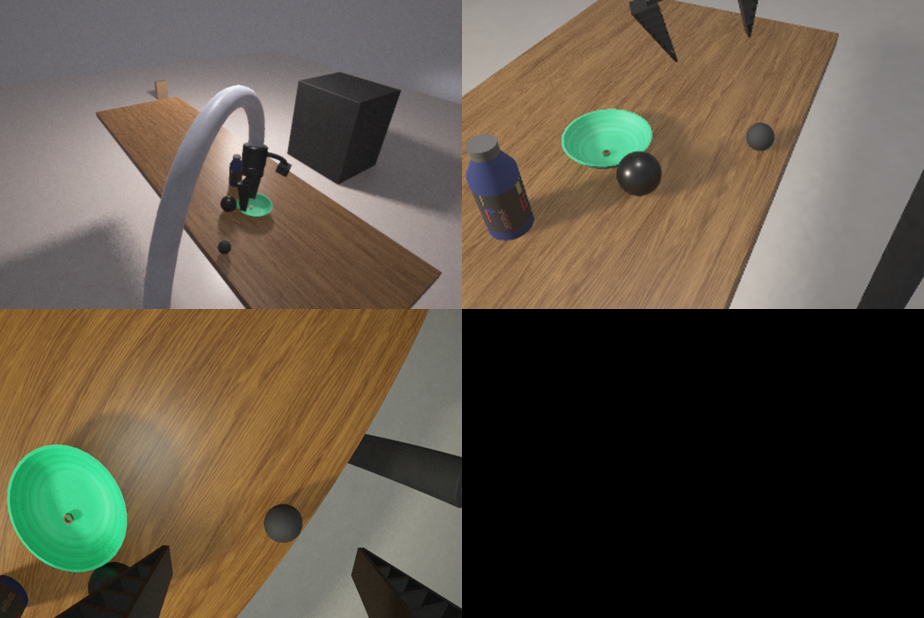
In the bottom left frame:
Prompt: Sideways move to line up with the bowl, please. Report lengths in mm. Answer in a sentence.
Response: Compared with the fingertips, the bowl sits off to the side by 185 millimeters left.

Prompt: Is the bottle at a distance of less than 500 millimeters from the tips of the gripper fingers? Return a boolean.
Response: True

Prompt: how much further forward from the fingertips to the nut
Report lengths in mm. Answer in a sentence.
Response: The axial distance from the jaws to the nut is 89 millimeters.

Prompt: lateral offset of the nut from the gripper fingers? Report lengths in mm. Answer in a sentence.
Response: The left/right gap between the gripper fingers and the nut measures 184 millimeters left.

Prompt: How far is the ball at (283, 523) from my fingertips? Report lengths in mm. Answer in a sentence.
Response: The straight-line distance between the gripper tips and the ball at (283, 523) is 128 millimeters.

